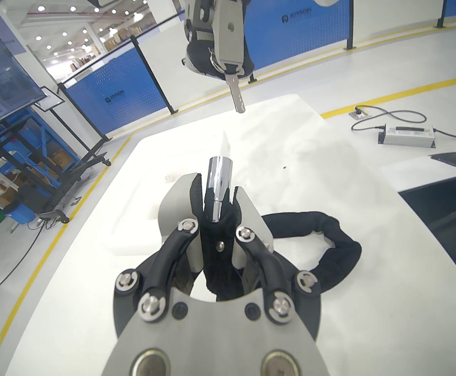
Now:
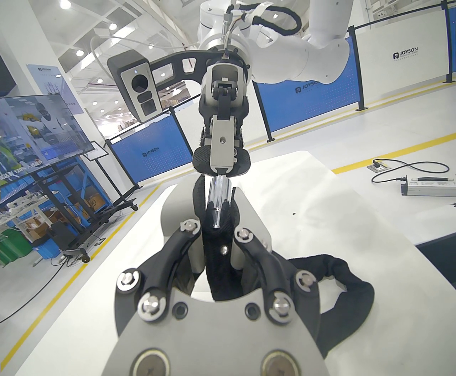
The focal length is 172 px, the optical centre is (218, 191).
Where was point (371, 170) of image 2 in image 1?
[352, 117]
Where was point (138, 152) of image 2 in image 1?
[99, 97]
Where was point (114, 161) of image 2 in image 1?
[73, 109]
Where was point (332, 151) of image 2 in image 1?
[316, 95]
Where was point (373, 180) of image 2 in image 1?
[353, 127]
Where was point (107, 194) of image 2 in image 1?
[72, 149]
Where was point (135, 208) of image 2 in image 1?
[108, 163]
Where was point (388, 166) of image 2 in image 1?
[369, 113]
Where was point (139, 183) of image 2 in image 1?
[107, 134]
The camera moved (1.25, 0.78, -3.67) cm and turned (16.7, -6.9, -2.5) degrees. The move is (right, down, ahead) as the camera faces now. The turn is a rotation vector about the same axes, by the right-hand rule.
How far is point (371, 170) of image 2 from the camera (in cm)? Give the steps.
Match in image 1: (352, 117)
Lens distortion: too large to triangulate
Estimated depth ≈ 128.9 cm
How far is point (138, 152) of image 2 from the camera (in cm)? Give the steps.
Match in image 1: (99, 97)
Lens distortion: too large to triangulate
Estimated depth ≈ 340.2 cm
